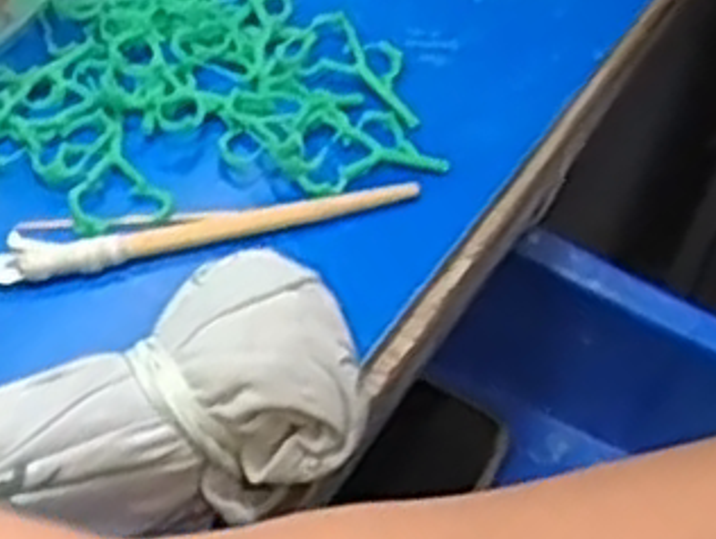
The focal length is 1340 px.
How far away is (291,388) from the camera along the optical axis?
27.5cm

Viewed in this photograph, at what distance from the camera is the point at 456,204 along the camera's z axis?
0.36 meters

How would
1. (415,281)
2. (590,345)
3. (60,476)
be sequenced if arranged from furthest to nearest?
(590,345) > (415,281) > (60,476)

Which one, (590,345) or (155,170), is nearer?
(155,170)

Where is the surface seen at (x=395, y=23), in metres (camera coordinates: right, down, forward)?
(0.011, -0.074, 0.402)

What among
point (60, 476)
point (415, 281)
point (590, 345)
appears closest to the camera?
point (60, 476)

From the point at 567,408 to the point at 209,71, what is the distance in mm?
185

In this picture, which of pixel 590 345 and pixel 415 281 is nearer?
pixel 415 281

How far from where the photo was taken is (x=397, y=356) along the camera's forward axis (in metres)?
0.34

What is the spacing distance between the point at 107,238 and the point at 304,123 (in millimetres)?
65

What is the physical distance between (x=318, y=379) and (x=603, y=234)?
3.280 feet

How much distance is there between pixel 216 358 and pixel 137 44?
132 millimetres

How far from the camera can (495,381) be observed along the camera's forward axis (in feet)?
1.56

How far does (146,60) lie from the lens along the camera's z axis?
1.205ft

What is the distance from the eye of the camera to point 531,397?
475 millimetres

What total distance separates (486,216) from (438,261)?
2.2cm

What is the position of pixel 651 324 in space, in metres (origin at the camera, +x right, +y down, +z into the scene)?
(0.091, 0.017, 0.431)

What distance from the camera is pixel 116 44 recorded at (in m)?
0.37

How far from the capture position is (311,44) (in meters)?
0.39

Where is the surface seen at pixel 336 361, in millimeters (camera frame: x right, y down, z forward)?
(-5, 19, 287)

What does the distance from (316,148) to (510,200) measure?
0.06m

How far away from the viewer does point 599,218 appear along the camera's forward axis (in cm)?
123.7
